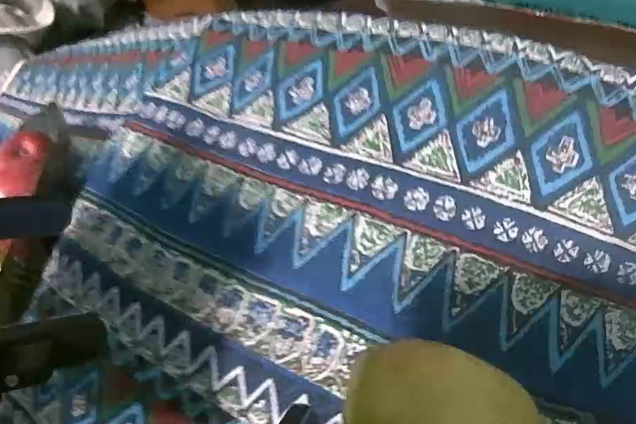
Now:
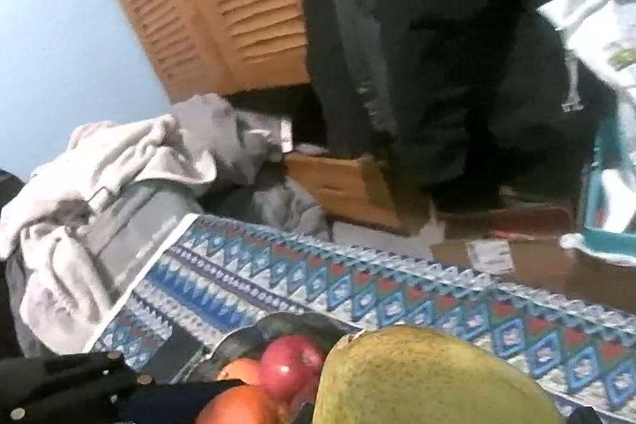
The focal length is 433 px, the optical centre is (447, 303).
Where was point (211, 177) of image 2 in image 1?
[47, 22]
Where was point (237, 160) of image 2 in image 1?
[85, 3]
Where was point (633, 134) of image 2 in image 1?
out of view
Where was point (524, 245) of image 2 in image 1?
hidden
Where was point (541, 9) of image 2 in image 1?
out of view
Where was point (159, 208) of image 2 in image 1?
out of view
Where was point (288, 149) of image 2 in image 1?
out of view
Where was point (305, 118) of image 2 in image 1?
out of view
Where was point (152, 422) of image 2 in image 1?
moved
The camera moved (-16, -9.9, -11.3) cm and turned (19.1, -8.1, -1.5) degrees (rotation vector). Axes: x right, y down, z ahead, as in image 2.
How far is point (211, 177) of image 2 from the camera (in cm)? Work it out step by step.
Same point in image 1: (47, 22)
Lens distortion: too large to triangulate
Depth by eye ≈ 71.4 cm
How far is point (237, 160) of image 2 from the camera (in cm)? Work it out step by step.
Same point in image 1: (85, 3)
Lens distortion: too large to triangulate
Depth by eye ≈ 83.4 cm
